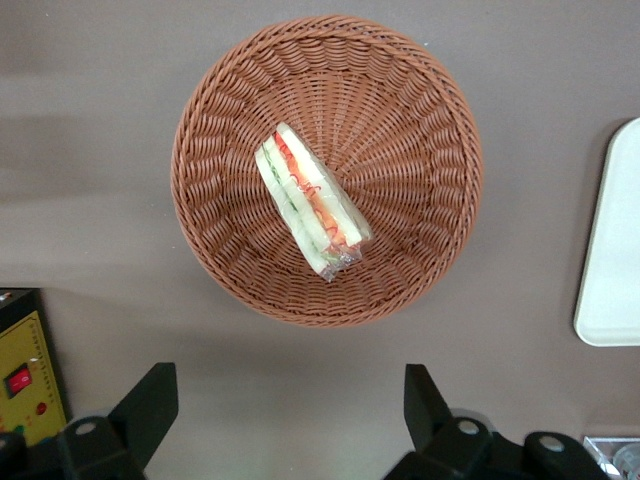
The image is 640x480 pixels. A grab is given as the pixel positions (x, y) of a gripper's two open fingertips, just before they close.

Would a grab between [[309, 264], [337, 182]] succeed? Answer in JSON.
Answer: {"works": false, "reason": "slips"}

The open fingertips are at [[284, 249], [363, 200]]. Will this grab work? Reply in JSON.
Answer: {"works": true}

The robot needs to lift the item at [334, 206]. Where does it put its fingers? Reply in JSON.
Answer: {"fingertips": [[288, 251], [358, 196]]}

